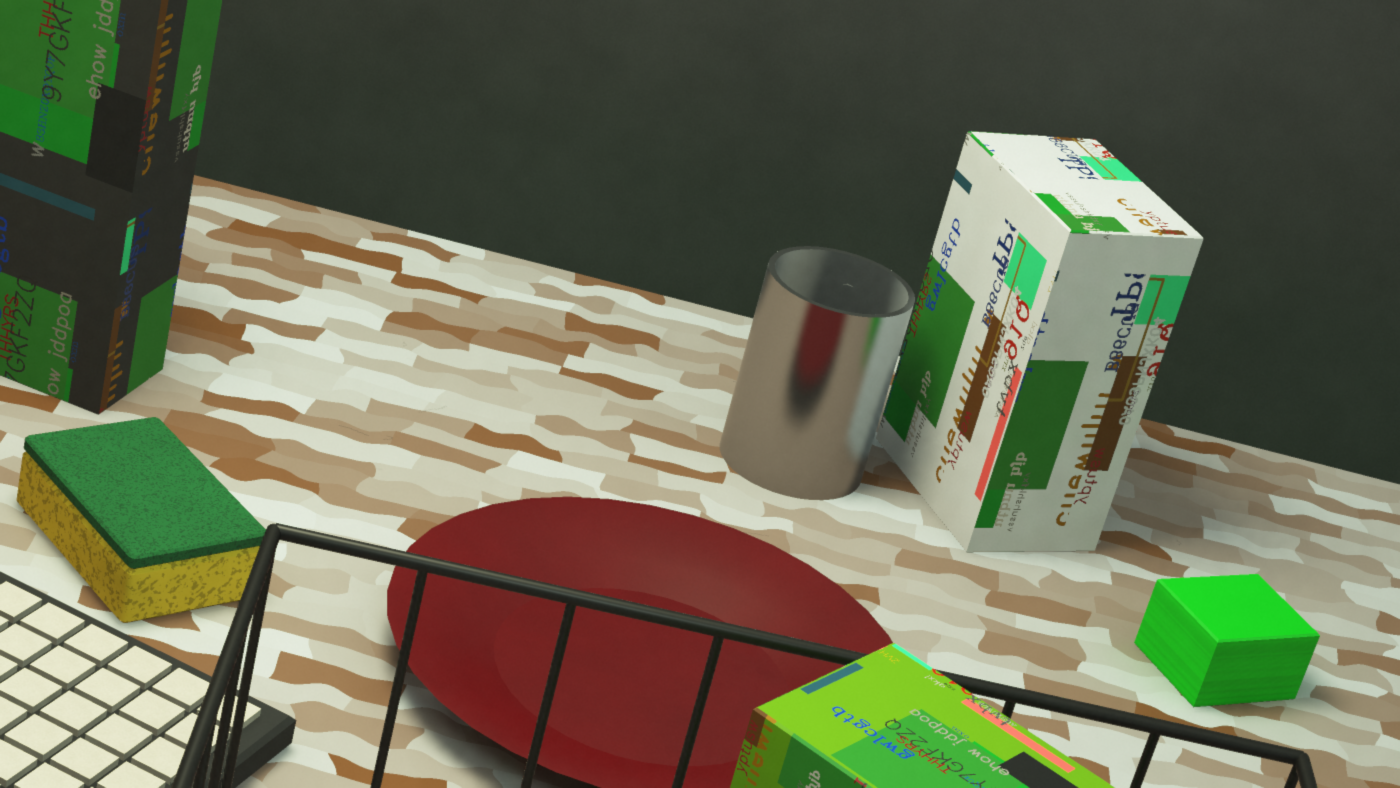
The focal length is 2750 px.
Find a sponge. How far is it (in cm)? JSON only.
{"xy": [139, 517], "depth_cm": 102.5}
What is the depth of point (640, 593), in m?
1.112
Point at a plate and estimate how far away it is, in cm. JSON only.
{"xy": [613, 657], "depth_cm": 106.6}
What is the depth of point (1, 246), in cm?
112.8
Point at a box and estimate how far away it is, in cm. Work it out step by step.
Pixel: (1035, 341)
Edge pixels: (975, 551), (1098, 143)
Size in pixels = √((1098 - 975)² + (551 - 143)²) = 426 px
Real size ≈ 19.1 cm
Distance = focal length · real size / size in pixels = 2750 · 19.1 / 426 = 123.3 cm
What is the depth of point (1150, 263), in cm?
116.6
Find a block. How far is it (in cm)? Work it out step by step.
Pixel: (1226, 639)
Edge pixels: (1135, 644), (1319, 635)
Size in pixels = √((1319 - 1135)² + (644 - 635)²) = 184 px
Real size ≈ 7.7 cm
Distance = focal length · real size / size in pixels = 2750 · 7.7 / 184 = 115.1 cm
